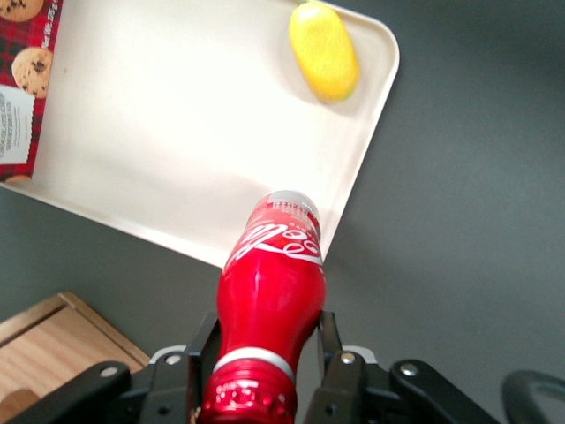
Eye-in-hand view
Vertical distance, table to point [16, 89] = 3 cm
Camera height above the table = 34 cm
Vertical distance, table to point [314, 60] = 5 cm
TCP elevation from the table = 20 cm
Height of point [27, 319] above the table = 6 cm
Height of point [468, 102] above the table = 0 cm
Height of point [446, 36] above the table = 0 cm
